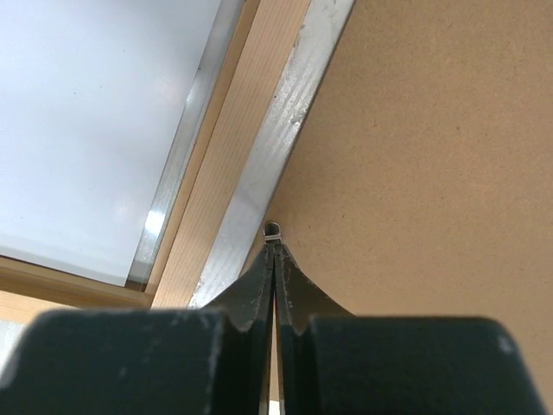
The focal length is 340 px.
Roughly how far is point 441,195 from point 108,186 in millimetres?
149

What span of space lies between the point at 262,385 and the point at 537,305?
0.21 metres

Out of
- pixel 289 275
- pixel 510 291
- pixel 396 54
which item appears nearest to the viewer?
pixel 289 275

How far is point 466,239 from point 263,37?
140 millimetres

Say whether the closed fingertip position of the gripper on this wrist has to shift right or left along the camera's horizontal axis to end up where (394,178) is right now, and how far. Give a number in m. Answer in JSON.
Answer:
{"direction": "right", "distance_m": 0.055}

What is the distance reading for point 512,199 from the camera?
167mm

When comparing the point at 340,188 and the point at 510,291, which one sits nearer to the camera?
the point at 340,188

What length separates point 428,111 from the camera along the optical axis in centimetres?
14.4

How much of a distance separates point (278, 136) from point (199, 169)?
0.122 feet

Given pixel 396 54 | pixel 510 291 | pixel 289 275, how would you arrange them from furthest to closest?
pixel 510 291
pixel 396 54
pixel 289 275

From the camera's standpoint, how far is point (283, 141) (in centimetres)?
14.2

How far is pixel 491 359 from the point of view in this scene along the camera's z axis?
1.21 inches

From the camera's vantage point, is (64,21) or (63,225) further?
(63,225)

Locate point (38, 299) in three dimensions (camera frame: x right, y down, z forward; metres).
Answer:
(-0.099, 0.036, 0.139)

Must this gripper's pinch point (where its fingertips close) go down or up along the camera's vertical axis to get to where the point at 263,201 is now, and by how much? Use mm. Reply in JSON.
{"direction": "up", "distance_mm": 22}

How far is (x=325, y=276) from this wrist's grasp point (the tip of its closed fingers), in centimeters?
3.6

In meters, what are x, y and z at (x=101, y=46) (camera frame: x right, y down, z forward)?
(-0.062, -0.059, 0.118)

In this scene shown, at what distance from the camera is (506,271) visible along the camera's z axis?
0.608 feet

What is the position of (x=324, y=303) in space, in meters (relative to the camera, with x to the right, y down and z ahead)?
(0.012, 0.023, 0.083)

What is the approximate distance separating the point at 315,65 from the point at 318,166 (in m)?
0.04

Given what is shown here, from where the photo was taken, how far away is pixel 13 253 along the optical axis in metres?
0.14

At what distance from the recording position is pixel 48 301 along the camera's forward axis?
14.0 cm

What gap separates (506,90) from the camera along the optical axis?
0.473 feet

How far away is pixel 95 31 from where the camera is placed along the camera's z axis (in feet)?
0.38

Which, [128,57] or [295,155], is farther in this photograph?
[295,155]

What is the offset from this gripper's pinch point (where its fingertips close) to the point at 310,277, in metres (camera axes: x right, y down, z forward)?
(0.018, 0.016, 0.020)
